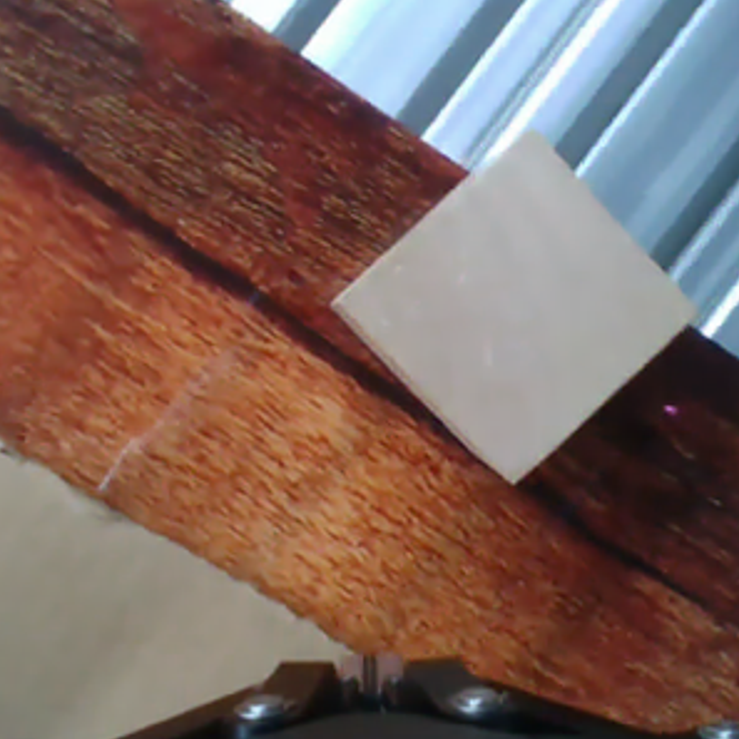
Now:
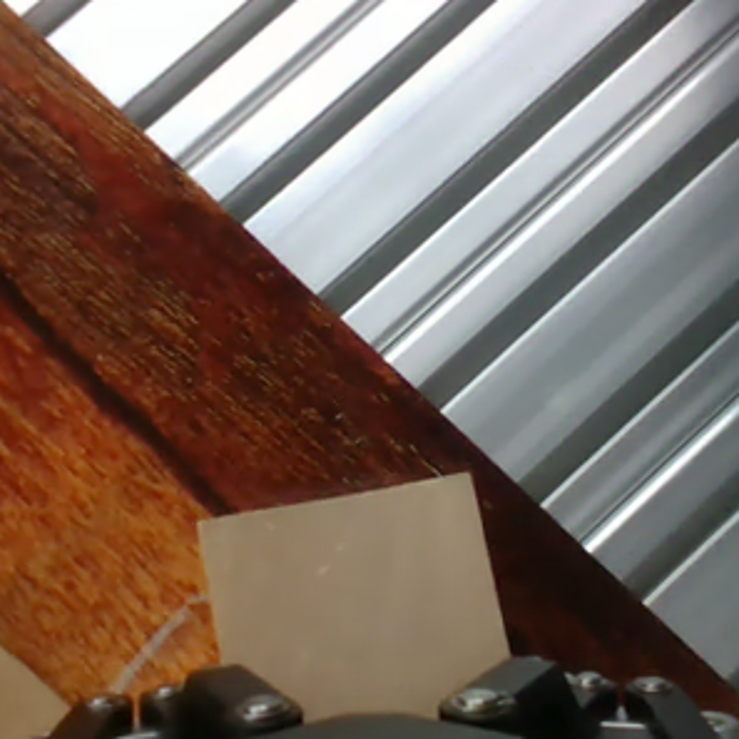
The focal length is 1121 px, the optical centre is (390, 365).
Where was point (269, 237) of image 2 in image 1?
[332, 63]
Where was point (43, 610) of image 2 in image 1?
[180, 487]
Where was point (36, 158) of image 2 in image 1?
[66, 14]
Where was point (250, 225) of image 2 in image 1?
[308, 53]
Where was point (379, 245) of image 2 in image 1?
[448, 55]
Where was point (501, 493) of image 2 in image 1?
hidden
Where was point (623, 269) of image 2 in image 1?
[698, 43]
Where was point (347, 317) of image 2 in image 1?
[428, 137]
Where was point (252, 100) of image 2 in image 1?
out of view
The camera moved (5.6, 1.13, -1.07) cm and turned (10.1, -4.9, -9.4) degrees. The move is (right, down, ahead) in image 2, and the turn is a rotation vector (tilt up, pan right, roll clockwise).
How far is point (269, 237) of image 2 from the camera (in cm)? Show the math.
Match in image 1: (332, 63)
Lens distortion: small
With the camera's turn undone = (332, 63) rotated by (-10.1, 4.9, 9.4) degrees = (461, 269)
Parallax in x = 461 - 269 = 192 px
Pixels from centre = 461 - 390 = 71 px
Depth = (focal length * move right - pixels from centre * move ahead) / parallax = (1121 * 5.6 - 71 * (-1.07)) / 192 = (6277.6 - (-75.97)) / 192 = 6353.57 / 192 = 33.1 cm
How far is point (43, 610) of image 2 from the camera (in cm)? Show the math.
Match in image 1: (180, 487)
Lens distortion: small
With the camera's turn undone = (180, 487) rotated by (-10.1, 4.9, 9.4) degrees = (239, 660)
Parallax in x = 239 - 43 = 196 px
Pixels from centre = 239 - 390 = -151 px
Depth = (focal length * move right - pixels from centre * move ahead) / parallax = (1121 * 5.6 - (-151) * (-1.07)) / 196 = (6277.6 - 161.57) / 196 = 6116.03 / 196 = 31.2 cm
